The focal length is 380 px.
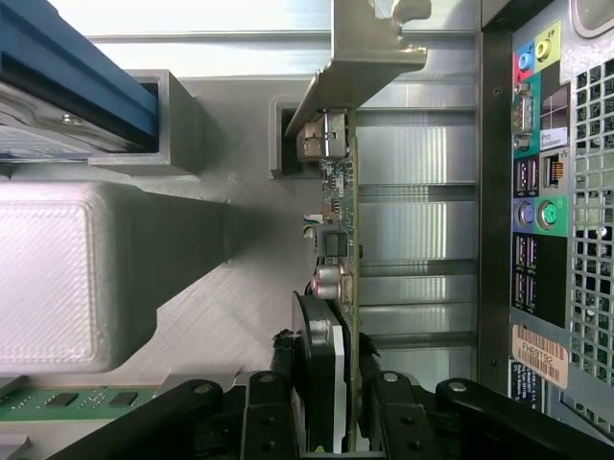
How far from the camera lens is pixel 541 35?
0.522ft

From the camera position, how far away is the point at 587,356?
138 mm

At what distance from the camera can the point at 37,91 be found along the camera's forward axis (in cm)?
8.7

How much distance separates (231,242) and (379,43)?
0.138 metres

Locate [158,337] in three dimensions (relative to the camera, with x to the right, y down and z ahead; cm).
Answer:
(-7.6, 5.4, 19.5)

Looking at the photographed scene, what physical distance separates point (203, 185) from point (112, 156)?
4.9 centimetres

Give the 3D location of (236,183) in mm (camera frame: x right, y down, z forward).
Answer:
(-35, -26, 191)

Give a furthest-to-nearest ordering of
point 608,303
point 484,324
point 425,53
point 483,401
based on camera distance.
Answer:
point 484,324
point 608,303
point 483,401
point 425,53

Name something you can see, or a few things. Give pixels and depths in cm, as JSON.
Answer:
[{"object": "gpu", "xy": [340, 192], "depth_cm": 12.5}, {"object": "metal bracket", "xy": [369, 57], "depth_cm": 7.2}]

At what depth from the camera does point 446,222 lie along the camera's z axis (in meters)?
0.200

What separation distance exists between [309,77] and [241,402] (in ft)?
0.521

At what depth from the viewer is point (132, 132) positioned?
5.35 inches

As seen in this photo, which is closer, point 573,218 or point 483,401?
point 483,401

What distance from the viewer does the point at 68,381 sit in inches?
7.63

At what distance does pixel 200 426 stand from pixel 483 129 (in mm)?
174

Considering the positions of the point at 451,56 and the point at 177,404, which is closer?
the point at 177,404

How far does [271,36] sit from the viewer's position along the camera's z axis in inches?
7.62

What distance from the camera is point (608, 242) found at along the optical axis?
12.8cm
